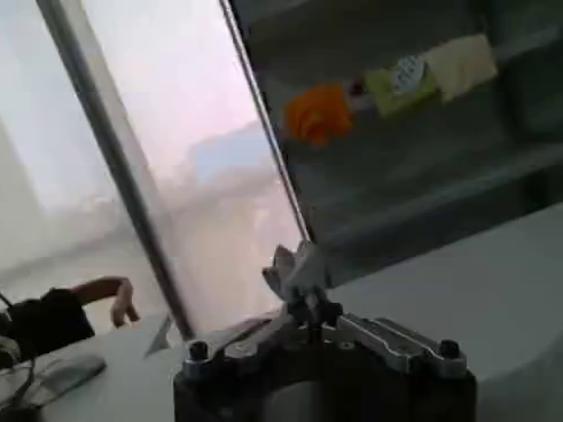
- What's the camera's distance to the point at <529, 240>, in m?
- Its depth is about 0.55 m.
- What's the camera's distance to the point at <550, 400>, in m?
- Its depth is about 0.29 m.
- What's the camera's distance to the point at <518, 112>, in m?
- Its depth is about 1.45 m.
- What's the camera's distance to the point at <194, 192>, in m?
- Its depth is about 1.74 m.
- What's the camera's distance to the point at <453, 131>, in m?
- Its depth is about 1.50 m.
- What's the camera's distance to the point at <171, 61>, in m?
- Its depth is about 1.63 m.
